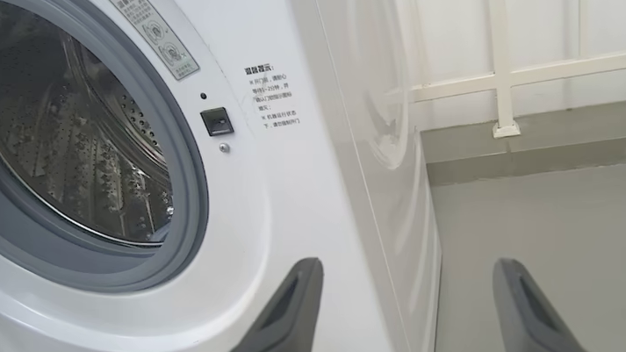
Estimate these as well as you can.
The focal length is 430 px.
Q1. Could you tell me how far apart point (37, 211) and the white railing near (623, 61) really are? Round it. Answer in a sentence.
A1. My estimate is 44 inches.

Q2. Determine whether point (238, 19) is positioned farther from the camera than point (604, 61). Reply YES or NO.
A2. NO

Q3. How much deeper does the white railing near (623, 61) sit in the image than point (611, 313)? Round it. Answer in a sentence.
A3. Depth difference is 12 inches.

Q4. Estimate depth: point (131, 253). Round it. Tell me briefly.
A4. 21 inches, roughly.

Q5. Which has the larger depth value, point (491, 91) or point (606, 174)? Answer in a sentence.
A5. The farther one is point (491, 91).

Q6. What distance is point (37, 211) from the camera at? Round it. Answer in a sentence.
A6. Its depth is about 24 inches.

